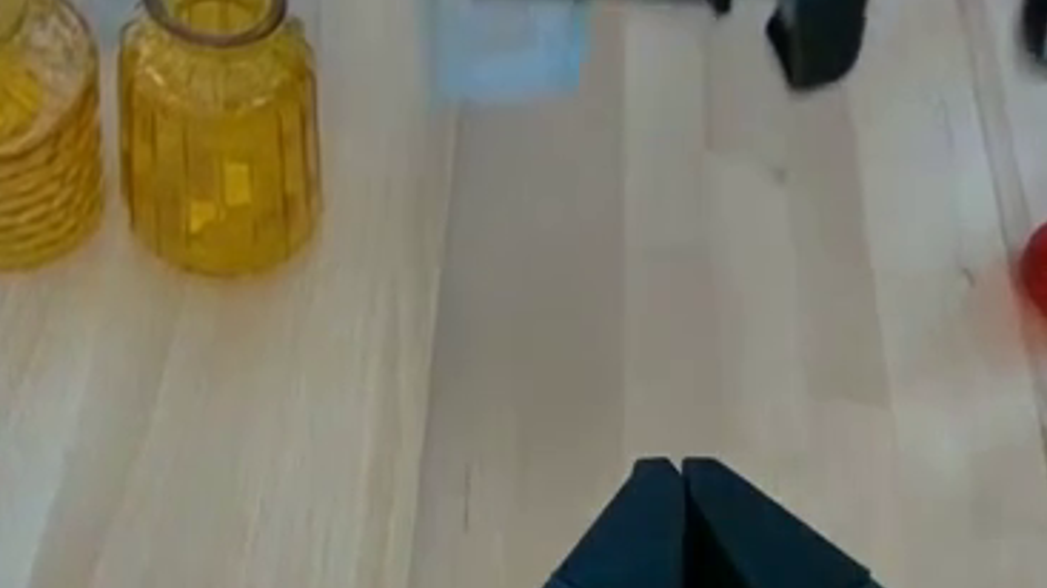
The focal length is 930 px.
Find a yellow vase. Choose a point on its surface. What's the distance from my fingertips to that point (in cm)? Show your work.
Where the fingertips would meet: pixel (672, 496), depth: about 11.0 cm
Yellow vase: pixel (215, 64), depth: about 24.5 cm
Forward = object depth - fingertip depth = 24.5 - 11.0 = 13.5 cm
Right of the fingertips: about -10.9 cm
Down from the fingertips: about -9.1 cm
Straight-line distance = sqrt(forward^2 + right^2 + down^2) = sqrt(13.5^2 + (-10.9)^2 + (-9.1)^2) = 19.6 cm
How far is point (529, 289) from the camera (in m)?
0.420
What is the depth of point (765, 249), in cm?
47.8
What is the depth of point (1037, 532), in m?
0.464
